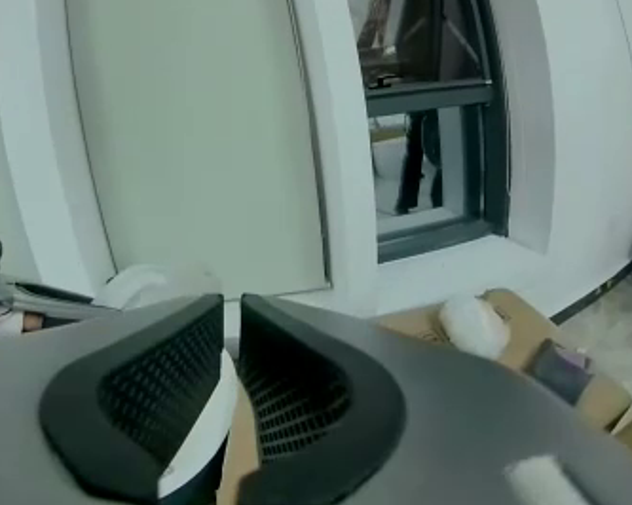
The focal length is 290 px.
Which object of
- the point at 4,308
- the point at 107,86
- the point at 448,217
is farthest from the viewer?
the point at 448,217

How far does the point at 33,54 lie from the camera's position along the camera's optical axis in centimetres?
41.9

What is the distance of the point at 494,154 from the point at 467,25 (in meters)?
0.577

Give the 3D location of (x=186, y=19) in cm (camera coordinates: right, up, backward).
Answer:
(-36.7, 70.9, -61.9)

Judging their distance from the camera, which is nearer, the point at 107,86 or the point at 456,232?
the point at 107,86

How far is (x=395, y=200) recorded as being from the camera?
1459 mm

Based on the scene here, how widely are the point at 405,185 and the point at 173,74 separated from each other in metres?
1.180

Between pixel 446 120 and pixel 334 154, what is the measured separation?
3.004ft

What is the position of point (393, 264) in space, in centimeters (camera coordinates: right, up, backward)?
(32.0, -5.6, -124.8)

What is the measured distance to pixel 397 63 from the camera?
1.156 m

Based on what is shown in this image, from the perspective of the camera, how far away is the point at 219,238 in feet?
3.111

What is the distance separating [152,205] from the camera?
84.7 centimetres

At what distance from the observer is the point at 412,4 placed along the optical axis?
1.035 m

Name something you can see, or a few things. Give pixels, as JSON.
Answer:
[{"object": "dark window", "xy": [422, 82]}]

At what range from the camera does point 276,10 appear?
68.0 centimetres

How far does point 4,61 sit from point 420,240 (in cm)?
175.5

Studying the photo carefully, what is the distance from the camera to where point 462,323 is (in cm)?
66.7

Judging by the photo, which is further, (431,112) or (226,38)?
(431,112)
